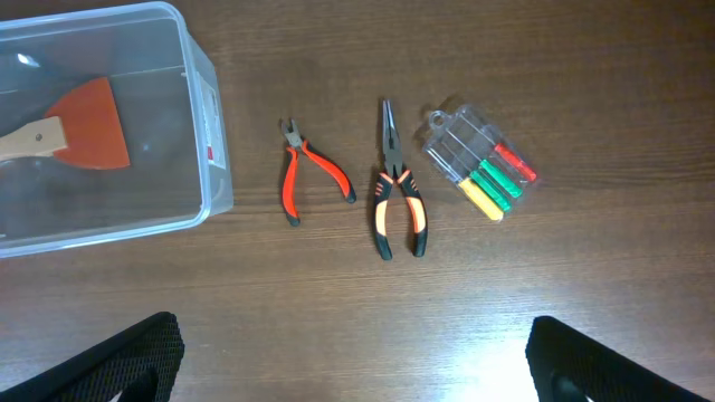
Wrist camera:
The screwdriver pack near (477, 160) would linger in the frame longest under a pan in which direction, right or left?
Right.
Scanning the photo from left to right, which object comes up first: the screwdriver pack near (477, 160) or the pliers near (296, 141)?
The pliers.
